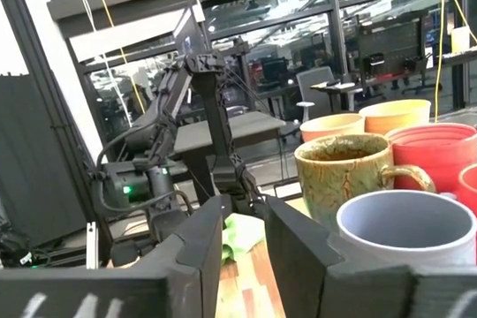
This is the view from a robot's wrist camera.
**Question:** Sliding the handle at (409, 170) straight sideways out of the frame, which way is the shorter trip, right or left? Answer in JSON.
**Answer:** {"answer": "right"}

**Question:** If I flick the handle sideways toward whichever left-or-right border of the image is closest, does it go left or right? Answer in JSON.
**Answer:** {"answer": "right"}

